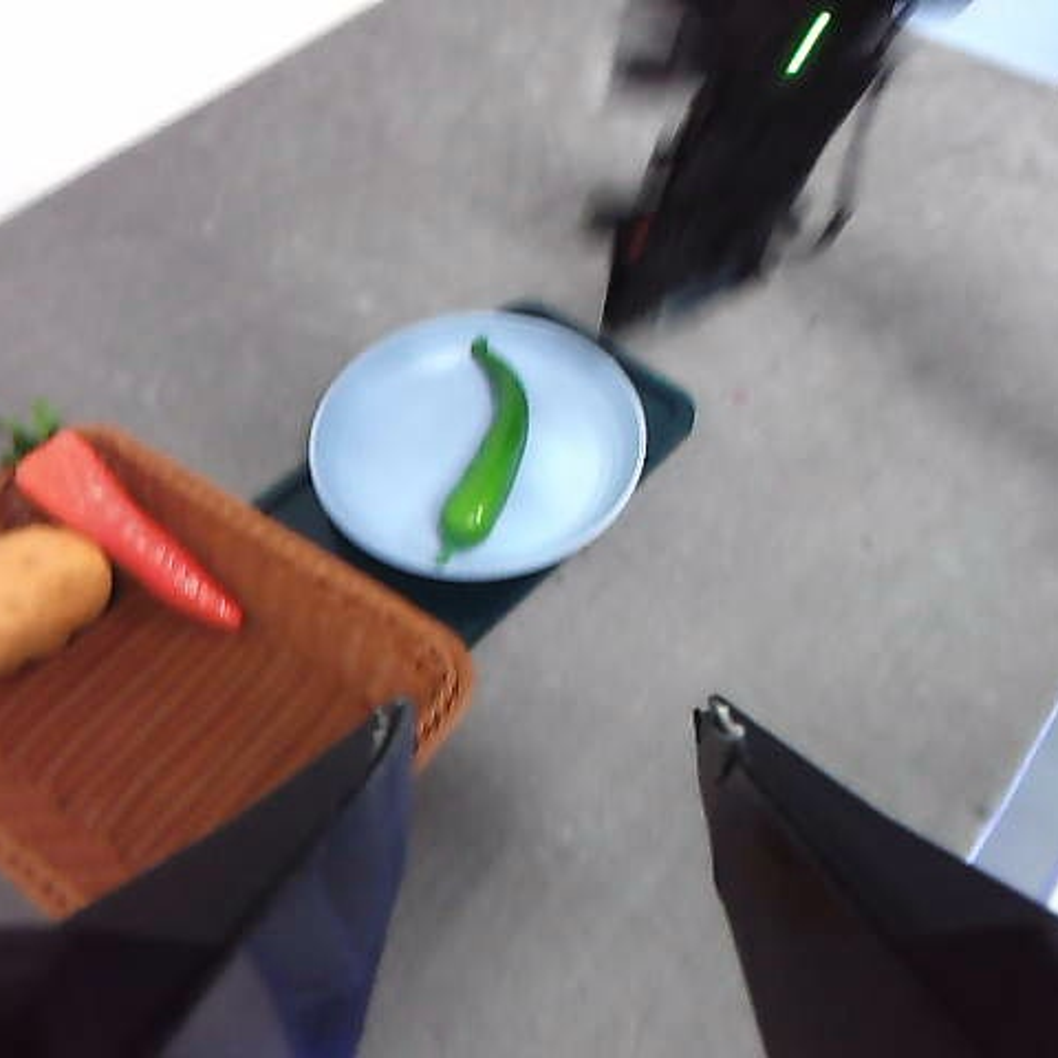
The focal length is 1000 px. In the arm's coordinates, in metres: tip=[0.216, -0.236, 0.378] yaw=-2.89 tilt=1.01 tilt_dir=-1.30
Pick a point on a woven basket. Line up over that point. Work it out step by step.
Woven basket: pixel (168, 750)
Going straight down, the gripper lands: below the picture
Offset right in the picture ≈ -0.206 m
Offset up in the picture ≈ 0.158 m
Picture right, in the arm's axes = (cos(yaw), sin(yaw)) = (cos(-2.89), sin(-2.89)) = (-0.969, -0.249)
Picture up, in the arm's axes = (-sin(yaw), cos(yaw)) = (0.249, -0.969)
Move = offset right * picture right + offset up * picture up = -0.206 * (-0.969, -0.249) + 0.158 * (0.249, -0.969) = (0.239, -0.102) m
New position = tip + move = (0.216, -0.236) + (0.239, -0.102) = (0.455, -0.338) m
Distance to move = sqrt(0.239^2 + (-0.102)^2) = 0.260 m
Lined up already (within 0.02 m)? 0.260 >= 0.02, so no
